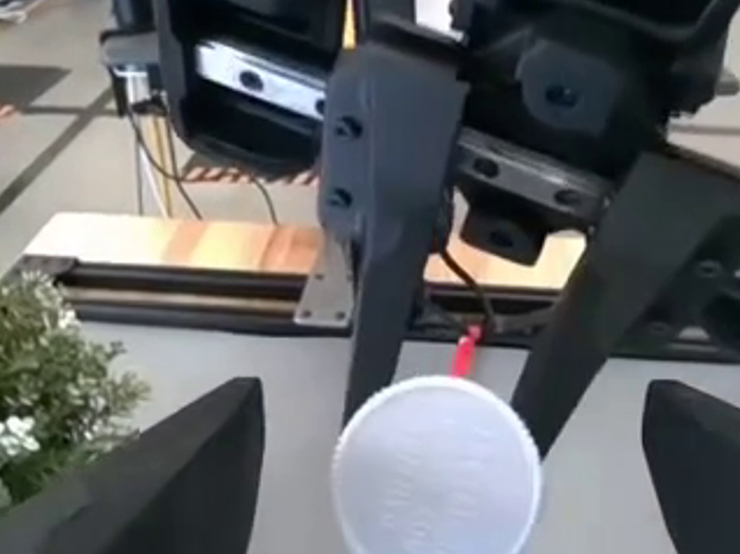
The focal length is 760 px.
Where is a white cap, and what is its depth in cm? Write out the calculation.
Location: (440, 487)
Opposite edges: (337, 521), (527, 432)
Size in the image = sqrt((527 - 337)**2 + (521 - 432)**2) = 210 px
Actual size ~ 2.7 cm
Depth = focal length * actual size / size in the image = 760 * 2.7 / 210 = 9.8 cm
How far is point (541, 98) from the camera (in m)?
0.154
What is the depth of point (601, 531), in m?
0.512
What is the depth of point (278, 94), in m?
0.175
